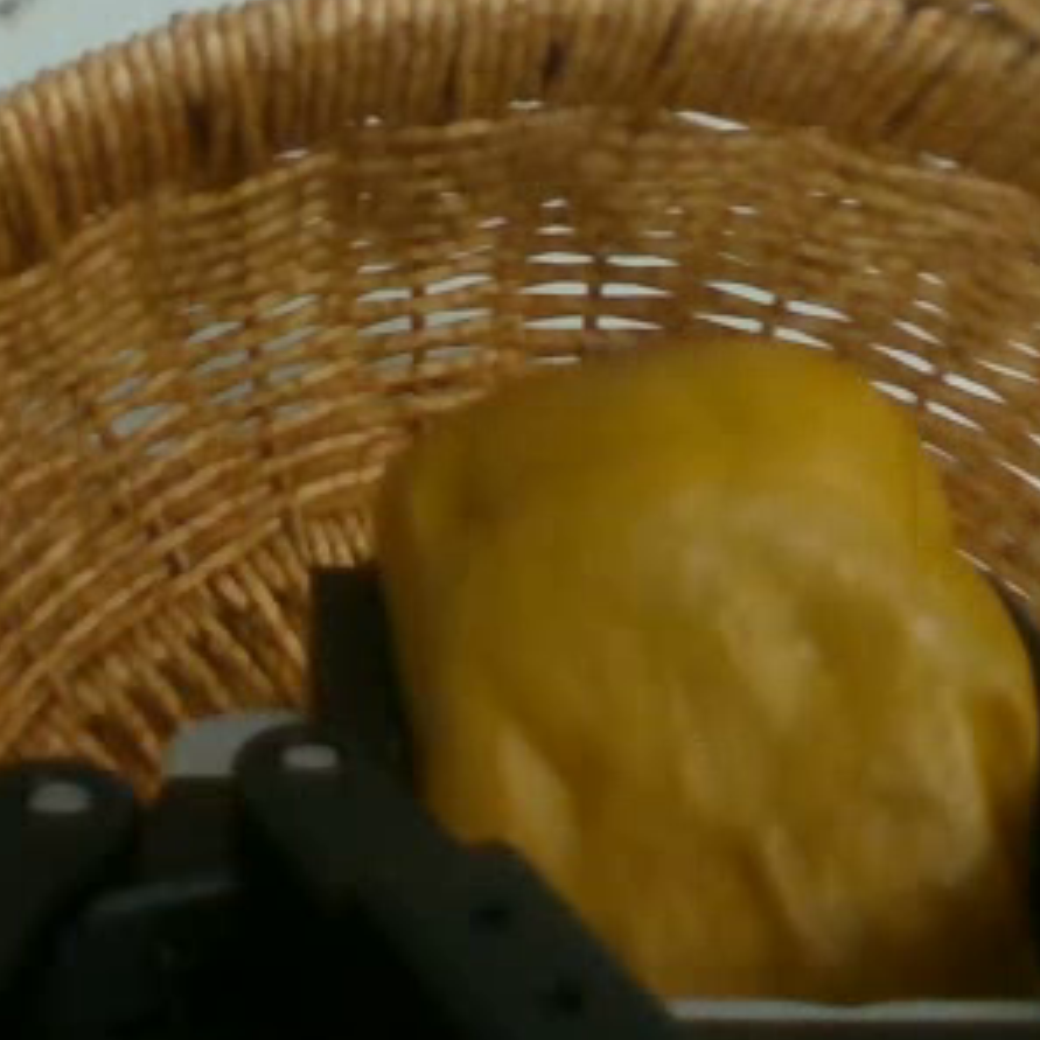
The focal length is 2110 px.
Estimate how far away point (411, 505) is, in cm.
17.0
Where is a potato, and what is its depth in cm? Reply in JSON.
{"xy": [719, 663], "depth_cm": 14.6}
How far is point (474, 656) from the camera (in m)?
0.152
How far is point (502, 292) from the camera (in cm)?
26.9
